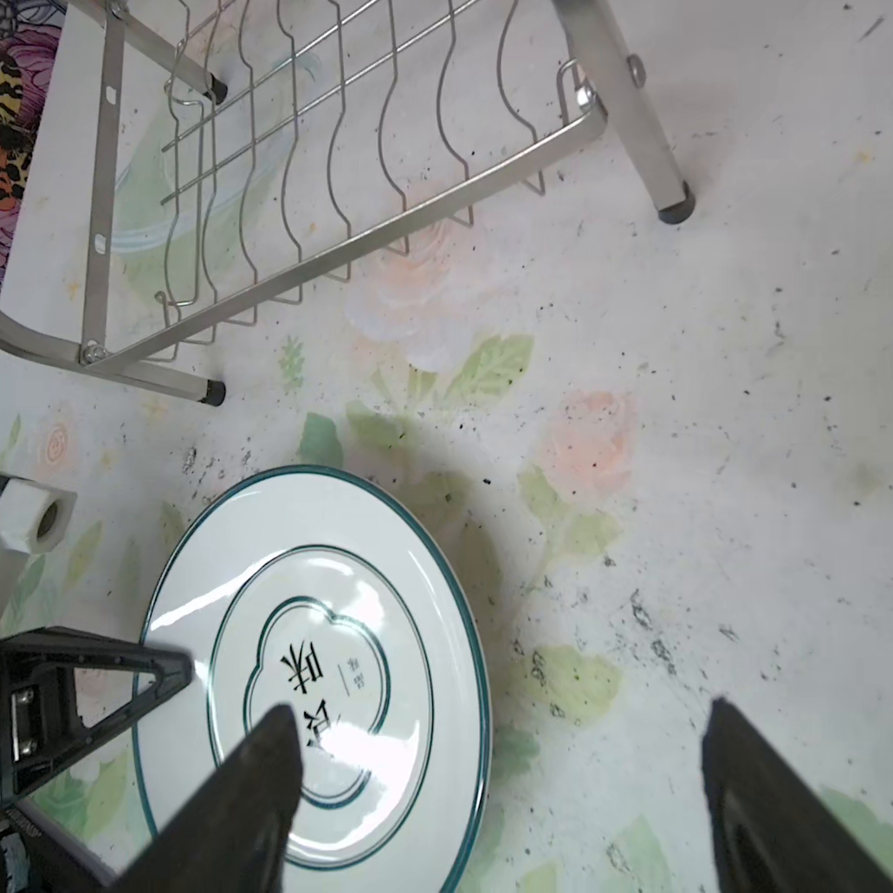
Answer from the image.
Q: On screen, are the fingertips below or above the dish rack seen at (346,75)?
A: below
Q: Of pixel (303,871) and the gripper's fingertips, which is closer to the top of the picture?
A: the gripper's fingertips
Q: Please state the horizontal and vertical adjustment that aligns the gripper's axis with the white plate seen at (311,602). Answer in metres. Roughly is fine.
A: 0.09m left, 0.12m down
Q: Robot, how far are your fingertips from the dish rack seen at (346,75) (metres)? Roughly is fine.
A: approx 0.39m
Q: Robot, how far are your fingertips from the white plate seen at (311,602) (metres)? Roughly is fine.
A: approx 0.22m
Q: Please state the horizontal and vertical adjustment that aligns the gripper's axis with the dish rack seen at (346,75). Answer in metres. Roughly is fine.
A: 0.10m left, 0.10m up
